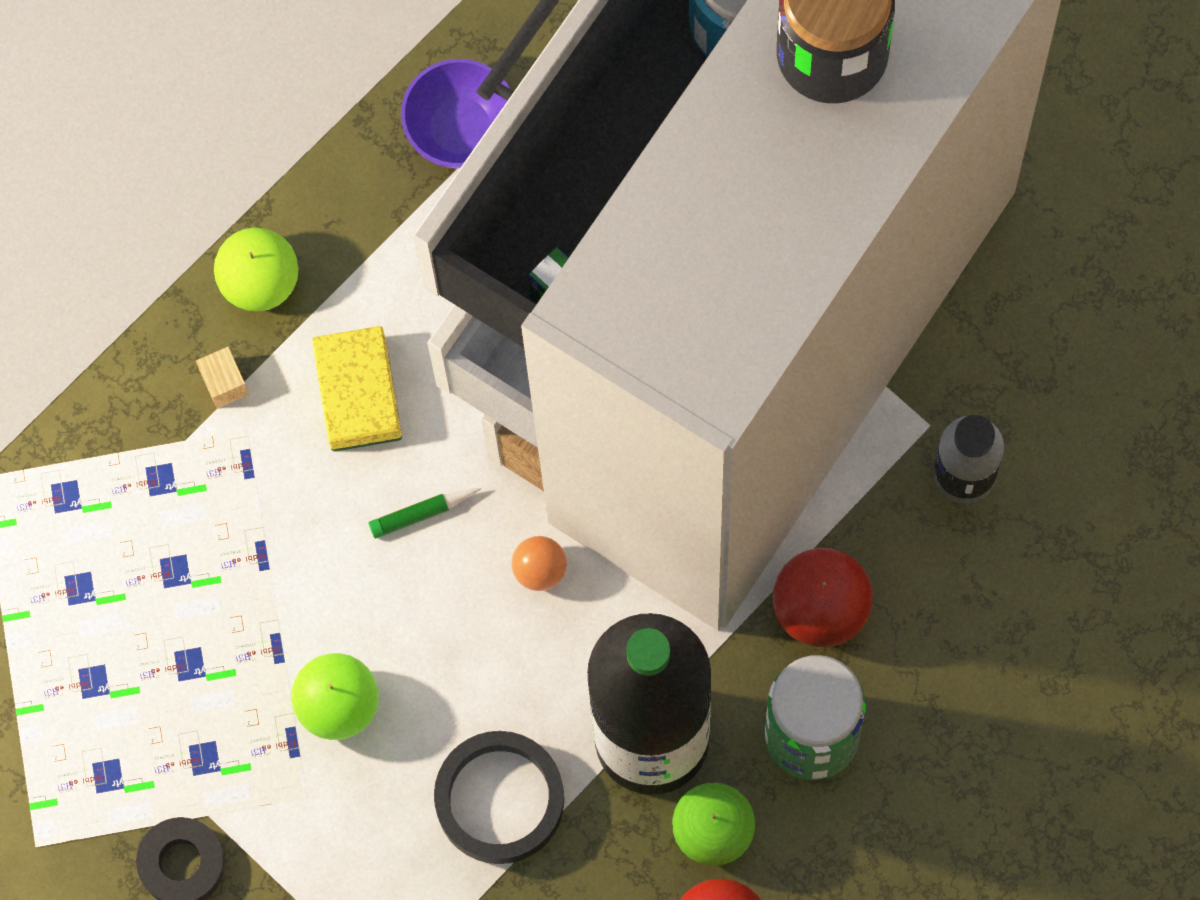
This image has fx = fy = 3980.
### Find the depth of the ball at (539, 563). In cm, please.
304

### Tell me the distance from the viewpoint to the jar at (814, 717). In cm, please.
291

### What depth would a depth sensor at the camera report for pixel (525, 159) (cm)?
269

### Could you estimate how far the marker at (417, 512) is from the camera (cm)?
308

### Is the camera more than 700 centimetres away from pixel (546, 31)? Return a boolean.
false

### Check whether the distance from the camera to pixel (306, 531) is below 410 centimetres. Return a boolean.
true

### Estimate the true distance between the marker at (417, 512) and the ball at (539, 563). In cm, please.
11

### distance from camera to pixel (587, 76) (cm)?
272

